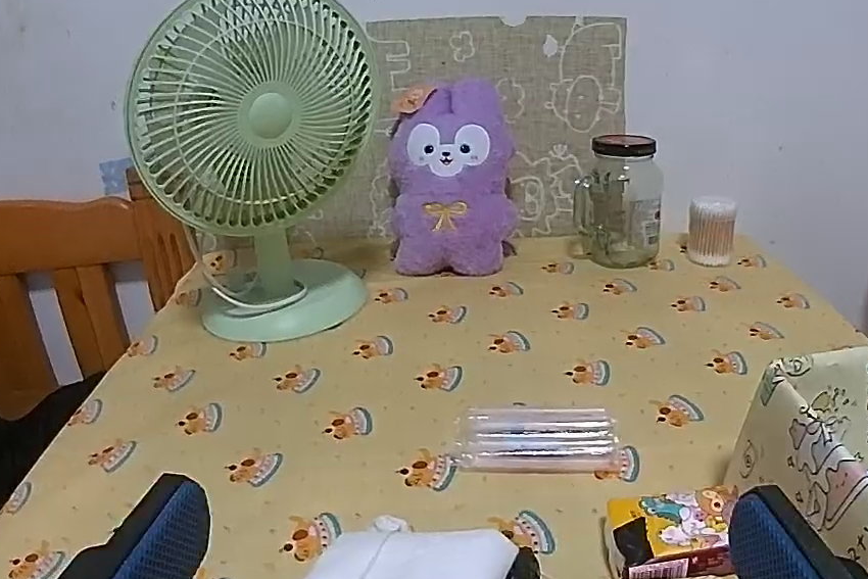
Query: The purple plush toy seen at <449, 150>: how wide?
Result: 12.3 cm
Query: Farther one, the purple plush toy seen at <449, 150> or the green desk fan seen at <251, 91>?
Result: The purple plush toy
